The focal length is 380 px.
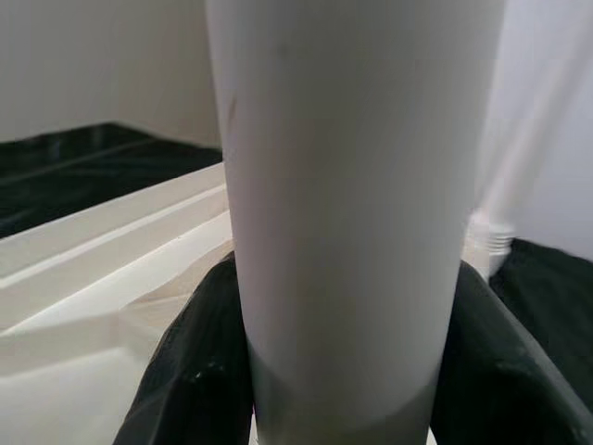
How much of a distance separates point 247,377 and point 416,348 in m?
0.028

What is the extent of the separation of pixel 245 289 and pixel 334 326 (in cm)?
1.6

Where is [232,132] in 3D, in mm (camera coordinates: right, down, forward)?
(-10, -13, 57)

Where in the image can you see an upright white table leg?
(343, 184)

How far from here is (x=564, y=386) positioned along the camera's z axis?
5.5 cm

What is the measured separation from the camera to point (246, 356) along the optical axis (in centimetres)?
6.2

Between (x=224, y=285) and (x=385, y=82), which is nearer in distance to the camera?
(x=385, y=82)

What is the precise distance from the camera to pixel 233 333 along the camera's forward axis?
60 millimetres

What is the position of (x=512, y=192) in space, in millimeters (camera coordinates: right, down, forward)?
(201, -24, 344)

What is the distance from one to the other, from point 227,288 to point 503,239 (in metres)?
0.352

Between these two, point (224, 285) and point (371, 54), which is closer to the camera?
point (371, 54)

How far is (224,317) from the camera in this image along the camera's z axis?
6.2 cm

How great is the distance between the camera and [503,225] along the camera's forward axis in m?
0.351

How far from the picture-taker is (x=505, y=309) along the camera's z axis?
6.4 centimetres

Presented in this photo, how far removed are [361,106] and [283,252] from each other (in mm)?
23

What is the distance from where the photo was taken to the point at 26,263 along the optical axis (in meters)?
0.234

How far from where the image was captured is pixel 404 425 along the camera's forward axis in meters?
0.061
